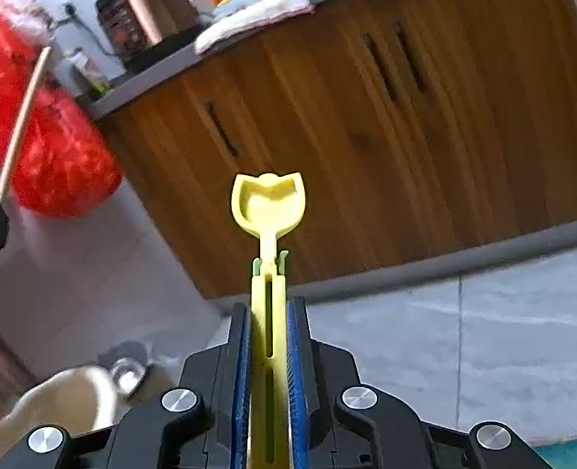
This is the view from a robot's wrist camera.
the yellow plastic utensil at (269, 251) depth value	13.8 cm
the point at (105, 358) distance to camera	96.6 cm
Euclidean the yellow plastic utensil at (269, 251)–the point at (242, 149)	91.7 cm
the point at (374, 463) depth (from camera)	6.7 cm
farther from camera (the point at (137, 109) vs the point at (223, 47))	the point at (137, 109)
